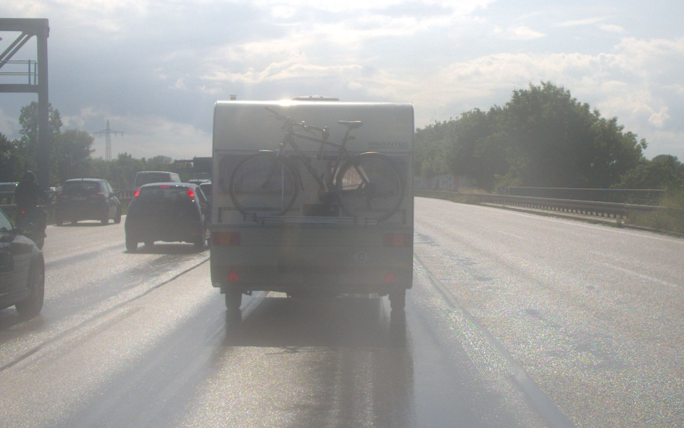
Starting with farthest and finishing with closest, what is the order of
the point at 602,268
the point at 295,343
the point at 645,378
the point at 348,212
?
the point at 602,268 → the point at 348,212 → the point at 295,343 → the point at 645,378

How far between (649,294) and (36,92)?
41.2 metres

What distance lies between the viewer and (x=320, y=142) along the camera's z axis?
47.3 ft

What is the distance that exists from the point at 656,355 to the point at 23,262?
6594 mm

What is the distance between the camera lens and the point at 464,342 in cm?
1341

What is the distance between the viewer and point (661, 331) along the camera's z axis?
14190 millimetres

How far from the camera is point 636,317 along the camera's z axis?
1578 cm

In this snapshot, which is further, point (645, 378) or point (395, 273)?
point (395, 273)

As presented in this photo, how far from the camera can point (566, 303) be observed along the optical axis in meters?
17.7

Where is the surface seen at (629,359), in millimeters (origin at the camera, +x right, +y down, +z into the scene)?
(2480, 1241, 12043)

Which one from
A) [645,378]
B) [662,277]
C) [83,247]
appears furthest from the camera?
[83,247]

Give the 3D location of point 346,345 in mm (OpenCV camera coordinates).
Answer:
(43, 1359, 14558)

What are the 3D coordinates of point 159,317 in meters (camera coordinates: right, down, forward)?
(-2.02, 1.14, 15.53)

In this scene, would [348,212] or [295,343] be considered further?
[348,212]

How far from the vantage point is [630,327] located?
580 inches

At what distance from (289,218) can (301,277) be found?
0.73 meters

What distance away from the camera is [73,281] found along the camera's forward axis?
2066 cm

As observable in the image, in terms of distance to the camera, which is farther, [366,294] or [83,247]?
[83,247]

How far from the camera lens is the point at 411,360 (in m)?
14.5

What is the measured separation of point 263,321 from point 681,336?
4412 mm

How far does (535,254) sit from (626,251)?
8.94ft

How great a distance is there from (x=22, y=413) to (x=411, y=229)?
20.2 ft

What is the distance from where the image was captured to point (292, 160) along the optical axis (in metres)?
14.2
